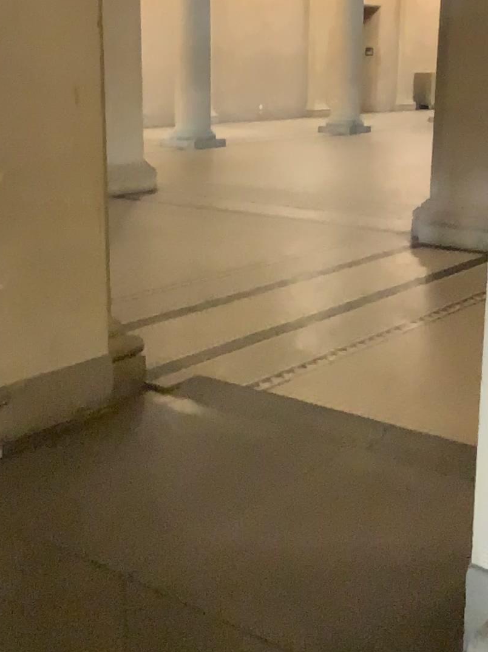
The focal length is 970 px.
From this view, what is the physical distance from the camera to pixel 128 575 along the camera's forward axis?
2505 mm

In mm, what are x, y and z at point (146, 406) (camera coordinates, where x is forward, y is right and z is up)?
(3727, -370, -303)

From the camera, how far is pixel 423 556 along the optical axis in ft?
8.51

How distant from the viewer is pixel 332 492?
298 cm

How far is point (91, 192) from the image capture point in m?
3.38

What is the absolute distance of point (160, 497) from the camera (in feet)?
9.71

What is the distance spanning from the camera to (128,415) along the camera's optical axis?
143 inches

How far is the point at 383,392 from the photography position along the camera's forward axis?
3822 millimetres

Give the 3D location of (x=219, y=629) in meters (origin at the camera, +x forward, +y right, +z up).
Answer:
(2.28, -0.06, -0.69)

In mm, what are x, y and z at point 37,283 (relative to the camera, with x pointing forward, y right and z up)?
(3297, -698, 146)

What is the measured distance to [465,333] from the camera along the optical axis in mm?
4514

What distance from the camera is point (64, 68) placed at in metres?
3.23
